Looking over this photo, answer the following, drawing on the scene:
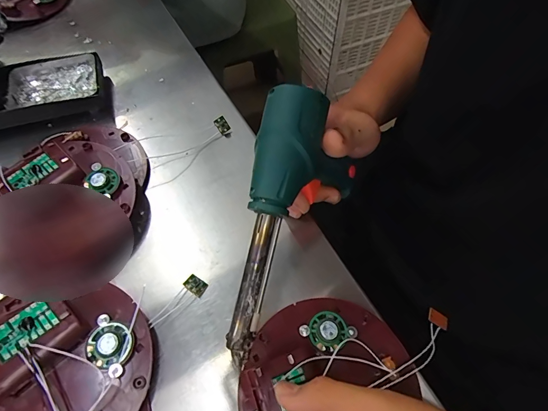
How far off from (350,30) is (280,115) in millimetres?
931

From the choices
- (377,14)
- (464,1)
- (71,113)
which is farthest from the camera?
(377,14)

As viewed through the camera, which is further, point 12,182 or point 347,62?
point 347,62

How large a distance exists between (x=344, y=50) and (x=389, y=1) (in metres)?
0.18

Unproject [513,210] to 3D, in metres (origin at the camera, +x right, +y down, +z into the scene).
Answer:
(0.232, 0.004, 0.339)

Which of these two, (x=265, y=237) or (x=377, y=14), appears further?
(x=377, y=14)

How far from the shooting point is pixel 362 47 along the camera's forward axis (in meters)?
1.08

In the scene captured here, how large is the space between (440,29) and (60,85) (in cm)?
40.3

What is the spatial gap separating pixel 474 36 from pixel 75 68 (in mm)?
422

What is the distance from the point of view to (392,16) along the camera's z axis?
1.03 m

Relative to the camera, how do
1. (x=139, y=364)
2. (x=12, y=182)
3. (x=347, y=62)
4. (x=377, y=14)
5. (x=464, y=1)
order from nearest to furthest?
(x=139, y=364)
(x=12, y=182)
(x=464, y=1)
(x=377, y=14)
(x=347, y=62)

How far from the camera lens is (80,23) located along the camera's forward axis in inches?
18.37

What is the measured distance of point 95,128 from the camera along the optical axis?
36.7 cm

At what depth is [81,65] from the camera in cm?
38.9

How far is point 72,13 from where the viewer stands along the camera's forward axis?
466 millimetres

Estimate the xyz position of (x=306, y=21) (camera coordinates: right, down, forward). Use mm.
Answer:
(107, -610, 1120)

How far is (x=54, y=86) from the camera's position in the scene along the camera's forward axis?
0.38m

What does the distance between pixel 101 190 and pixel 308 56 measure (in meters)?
1.08

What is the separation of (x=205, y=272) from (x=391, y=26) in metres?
1.05

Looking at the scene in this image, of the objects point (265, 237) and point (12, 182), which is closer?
point (265, 237)

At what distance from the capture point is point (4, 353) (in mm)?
217

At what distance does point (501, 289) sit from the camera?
329mm

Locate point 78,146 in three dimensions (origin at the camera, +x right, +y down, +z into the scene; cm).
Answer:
(-18.1, -5.5, 31.9)
